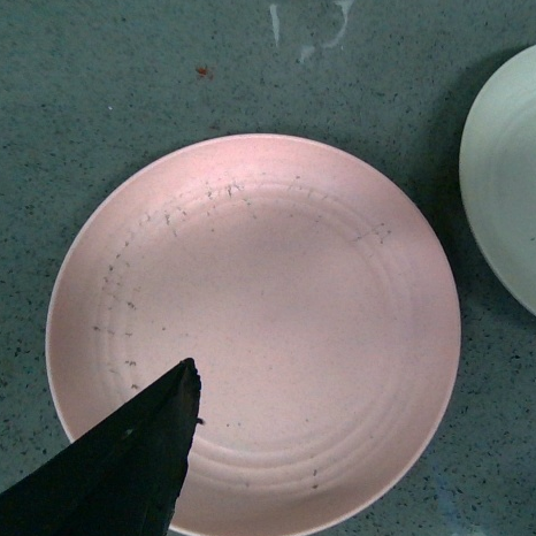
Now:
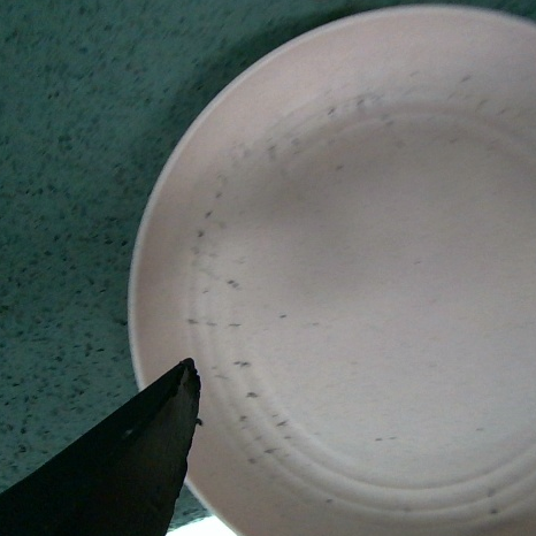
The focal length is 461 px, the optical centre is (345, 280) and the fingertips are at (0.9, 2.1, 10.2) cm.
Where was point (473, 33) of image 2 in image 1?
[298, 151]
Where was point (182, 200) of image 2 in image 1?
[99, 244]
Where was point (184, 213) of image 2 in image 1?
[100, 253]
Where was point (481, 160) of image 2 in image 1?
[310, 228]
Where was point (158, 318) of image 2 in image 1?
[70, 323]
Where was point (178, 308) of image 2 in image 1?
[87, 318]
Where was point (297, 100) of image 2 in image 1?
[186, 186]
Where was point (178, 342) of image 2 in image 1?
[84, 342]
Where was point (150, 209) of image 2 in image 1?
[74, 246]
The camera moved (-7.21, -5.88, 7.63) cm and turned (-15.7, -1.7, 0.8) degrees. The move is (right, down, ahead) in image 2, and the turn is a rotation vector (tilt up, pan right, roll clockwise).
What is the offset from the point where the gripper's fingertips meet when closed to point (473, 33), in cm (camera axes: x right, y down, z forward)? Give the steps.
Match in image 1: (298, 151)
Lens distortion: small
Corrected for the turn = (298, 151) rotated by (15.7, 1.7, -0.8) degrees = (304, 1)
Parallax in x = 304 − 473 = -169 px
Pixels from centre = 304 − 345 = -41 px
Depth = (focal length × move right − pixels from centre × move ahead) ÷ parallax = (461 × (-7.21) − (-41) × 7.63) ÷ (-169) = (-3323.81 − (-312.83)) ÷ (-169) = -3010.98 ÷ (-169) = 17.8 cm
Right of the camera = (x − centre x) × depth ÷ focal length = (473 − 345) × 17.8 ÷ 461 = 4.9 cm
Down from the camera = (y − centre y) × depth ÷ focal length = (33 − 280) × 17.8 ÷ 461 = -9.5 cm
Offset = (right, down, depth) − fingertips = (4.9, -9.5, 17.8) − (0.9, 2.1, 10.2) = (4.0, -11.6, 7.6) cm
Between the fingers? no
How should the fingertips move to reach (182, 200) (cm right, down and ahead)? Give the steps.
Match in image 1: (99, 244)
Lens distortion: small
Corrected for the turn = (99, 244) rotated by (15.7, 1.7, -0.8) degrees = (101, 116)
Parallax in y = 116 − 200 = -84 px
Pixels from centre = 116 − 280 = -164 px
Depth = (focal length × move down − pixels from centre × move ahead) ÷ parallax = (461 × (-5.88) − (-164) × 7.63) ÷ (-84) = (-2710.68 − (-1251.32)) ÷ (-84) = -1459.36 ÷ (-84) = 17.4 cm
Right of the camera = (x − centre x) × depth ÷ focal length = (182 − 345) × 17.4 ÷ 461 = -6.2 cm
Down from the camera = (y − centre y) × depth ÷ focal length = (200 − 280) × 17.4 ÷ 461 = -3.0 cm
Offset = (right, down, depth) − fingertips = (-6.2, -3.0, 17.4) − (0.9, 2.1, 10.2) = (-7.1, -5.1, 7.2) cm
Between the fingers? no
